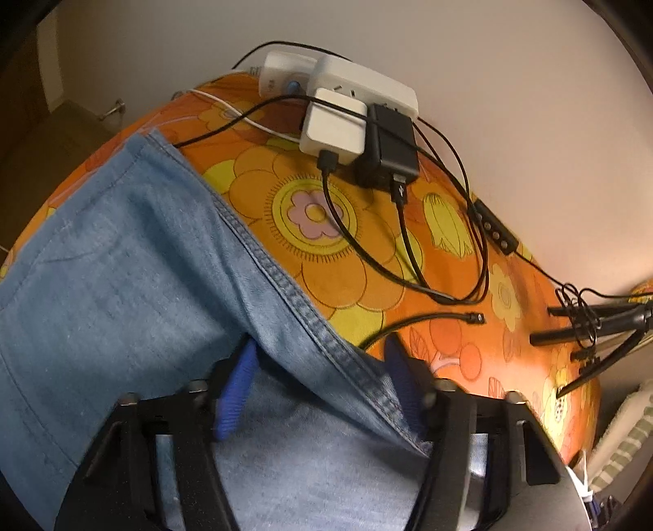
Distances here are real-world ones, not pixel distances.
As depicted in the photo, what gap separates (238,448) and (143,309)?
0.087 metres

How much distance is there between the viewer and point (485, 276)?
18.2 cm

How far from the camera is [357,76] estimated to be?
155 mm

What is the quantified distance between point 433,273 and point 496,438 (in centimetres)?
12.5

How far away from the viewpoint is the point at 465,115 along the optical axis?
0.641 ft

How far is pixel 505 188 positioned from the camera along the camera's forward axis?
23.0 centimetres

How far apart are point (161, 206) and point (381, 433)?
0.577 feet

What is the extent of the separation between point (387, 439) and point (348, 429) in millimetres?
24

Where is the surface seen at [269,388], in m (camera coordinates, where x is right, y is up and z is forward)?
(-0.026, -0.058, 0.112)

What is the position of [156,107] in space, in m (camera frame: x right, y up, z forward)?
(-0.354, 0.343, 0.363)

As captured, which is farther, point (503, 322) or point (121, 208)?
point (503, 322)

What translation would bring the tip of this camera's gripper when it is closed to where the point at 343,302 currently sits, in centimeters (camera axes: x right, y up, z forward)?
(1.2, 1.6, 0.6)

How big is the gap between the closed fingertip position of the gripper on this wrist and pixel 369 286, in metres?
0.040

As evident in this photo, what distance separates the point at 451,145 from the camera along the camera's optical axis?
22.8 cm

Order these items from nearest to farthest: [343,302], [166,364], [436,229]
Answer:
[166,364] → [343,302] → [436,229]

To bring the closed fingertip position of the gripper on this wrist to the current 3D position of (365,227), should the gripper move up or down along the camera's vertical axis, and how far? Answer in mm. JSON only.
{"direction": "up", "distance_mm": 62}

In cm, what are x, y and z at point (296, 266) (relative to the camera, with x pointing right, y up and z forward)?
(-1.4, 0.1, 13.7)

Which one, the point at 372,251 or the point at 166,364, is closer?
the point at 166,364

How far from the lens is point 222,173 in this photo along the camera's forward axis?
14.8 centimetres

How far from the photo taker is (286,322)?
0.118 meters

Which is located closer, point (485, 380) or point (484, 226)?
point (485, 380)

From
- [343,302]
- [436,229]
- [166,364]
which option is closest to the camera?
[166,364]

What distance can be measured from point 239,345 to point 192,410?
4.6cm

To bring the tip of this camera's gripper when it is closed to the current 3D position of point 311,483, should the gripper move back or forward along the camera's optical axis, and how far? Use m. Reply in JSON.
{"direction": "back", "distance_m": 0.035}

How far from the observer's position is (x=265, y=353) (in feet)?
0.384

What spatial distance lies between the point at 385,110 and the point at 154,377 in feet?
0.767

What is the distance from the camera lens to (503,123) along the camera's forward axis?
178 millimetres
